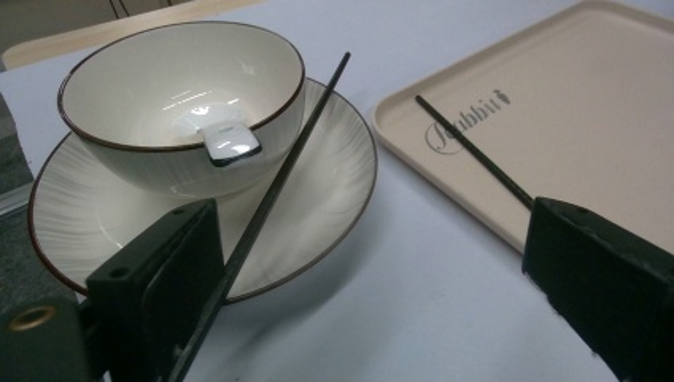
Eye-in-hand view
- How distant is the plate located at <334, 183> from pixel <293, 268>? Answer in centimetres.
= 6.6
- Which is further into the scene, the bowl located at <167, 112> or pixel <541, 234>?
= bowl located at <167, 112>
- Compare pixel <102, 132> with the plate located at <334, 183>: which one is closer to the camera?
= pixel <102, 132>
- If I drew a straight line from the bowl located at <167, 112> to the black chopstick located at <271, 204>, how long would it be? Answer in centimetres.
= 9.0
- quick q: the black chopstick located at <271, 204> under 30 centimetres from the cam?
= yes
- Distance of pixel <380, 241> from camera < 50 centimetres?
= yes
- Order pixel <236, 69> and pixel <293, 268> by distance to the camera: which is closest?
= pixel <293, 268>
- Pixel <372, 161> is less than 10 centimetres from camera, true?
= no
